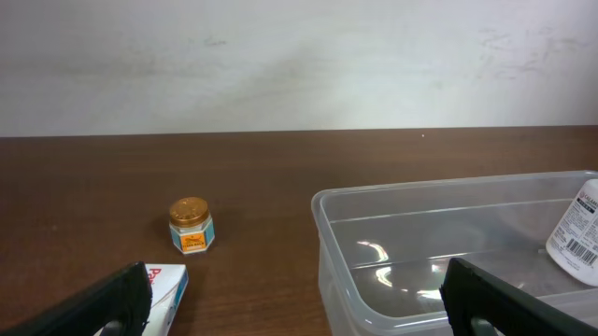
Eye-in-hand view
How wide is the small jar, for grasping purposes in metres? 0.041
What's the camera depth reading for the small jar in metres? 0.305
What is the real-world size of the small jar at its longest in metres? 0.058
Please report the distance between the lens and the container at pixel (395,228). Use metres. 0.296
